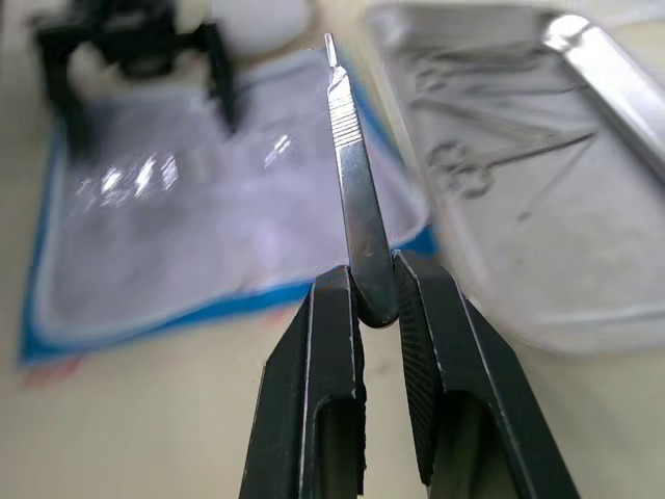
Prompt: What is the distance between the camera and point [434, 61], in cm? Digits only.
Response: 32

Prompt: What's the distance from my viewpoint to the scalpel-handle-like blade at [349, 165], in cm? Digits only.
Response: 12

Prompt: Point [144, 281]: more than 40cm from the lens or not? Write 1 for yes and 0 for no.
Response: 0

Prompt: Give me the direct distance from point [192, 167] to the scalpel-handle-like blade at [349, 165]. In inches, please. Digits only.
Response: 6

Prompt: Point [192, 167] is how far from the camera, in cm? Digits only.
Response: 23

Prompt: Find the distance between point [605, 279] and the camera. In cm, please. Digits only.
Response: 22

